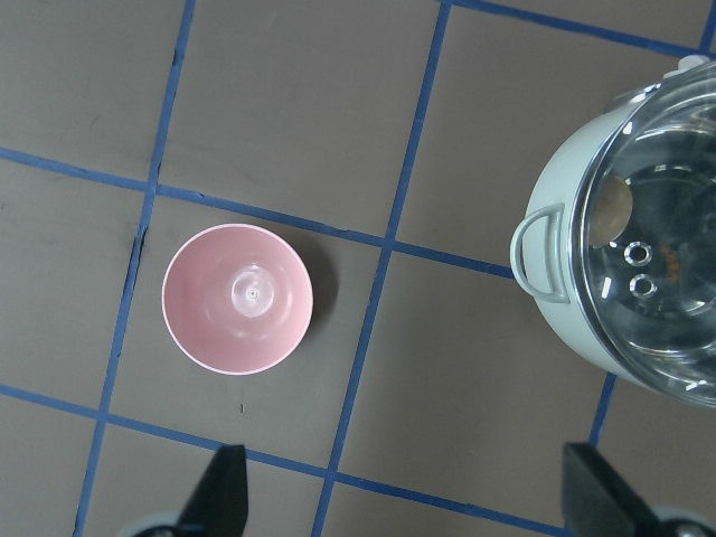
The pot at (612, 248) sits 0.358 meters from the gripper's fingertips.
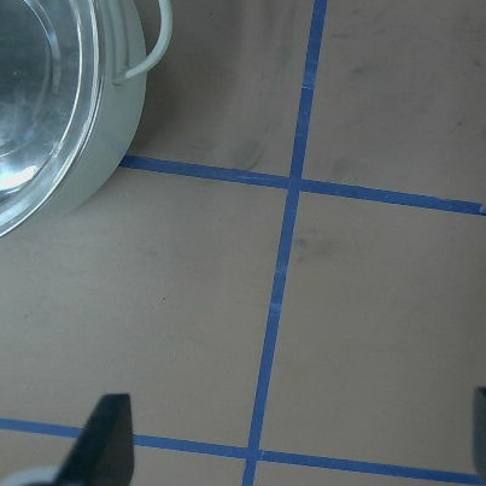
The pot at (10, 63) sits 0.333 meters from the gripper's fingertips.
